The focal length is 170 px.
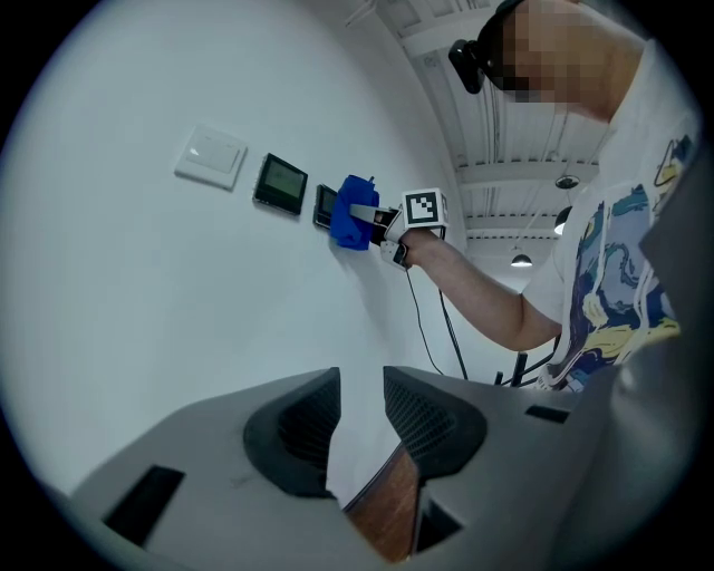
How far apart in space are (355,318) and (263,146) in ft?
1.336

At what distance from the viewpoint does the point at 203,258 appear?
172mm

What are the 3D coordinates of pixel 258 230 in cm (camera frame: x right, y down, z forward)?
(-15.3, -8.4, 22.9)

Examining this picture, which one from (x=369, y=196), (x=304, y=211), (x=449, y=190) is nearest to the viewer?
(x=304, y=211)

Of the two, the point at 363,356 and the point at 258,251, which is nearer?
the point at 258,251

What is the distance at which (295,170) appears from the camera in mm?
256

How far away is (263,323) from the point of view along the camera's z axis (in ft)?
0.792

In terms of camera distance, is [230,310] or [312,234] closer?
[230,310]

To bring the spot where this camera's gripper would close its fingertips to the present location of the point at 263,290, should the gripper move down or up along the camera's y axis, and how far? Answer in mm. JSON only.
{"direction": "up", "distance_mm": 45}

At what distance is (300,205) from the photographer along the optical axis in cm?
27.7

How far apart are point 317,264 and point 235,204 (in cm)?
17.6

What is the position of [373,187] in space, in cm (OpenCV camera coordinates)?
(3.3, -21.6, 34.2)

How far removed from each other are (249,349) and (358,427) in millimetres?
436

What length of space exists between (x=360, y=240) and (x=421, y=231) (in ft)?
0.428

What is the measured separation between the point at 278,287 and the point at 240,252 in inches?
3.16

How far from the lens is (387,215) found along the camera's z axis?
0.305 metres

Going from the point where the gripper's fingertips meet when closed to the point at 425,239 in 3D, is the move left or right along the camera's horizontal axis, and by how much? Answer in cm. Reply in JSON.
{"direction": "right", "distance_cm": 11.8}

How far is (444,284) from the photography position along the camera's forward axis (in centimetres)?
29.7

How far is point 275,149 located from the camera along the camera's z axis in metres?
0.230

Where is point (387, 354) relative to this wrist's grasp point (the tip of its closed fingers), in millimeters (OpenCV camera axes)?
(94, 189, 449)

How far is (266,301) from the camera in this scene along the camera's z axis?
24.4 centimetres

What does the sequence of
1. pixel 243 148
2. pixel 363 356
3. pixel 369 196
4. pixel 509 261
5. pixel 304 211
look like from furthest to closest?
pixel 509 261
pixel 363 356
pixel 369 196
pixel 304 211
pixel 243 148

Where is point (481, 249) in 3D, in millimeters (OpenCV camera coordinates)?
(3494, -1016, 4115)

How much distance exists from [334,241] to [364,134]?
39.3cm

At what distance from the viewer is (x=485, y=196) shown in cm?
258.8

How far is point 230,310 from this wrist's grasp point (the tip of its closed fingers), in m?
0.209

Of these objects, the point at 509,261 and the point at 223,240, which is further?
the point at 509,261
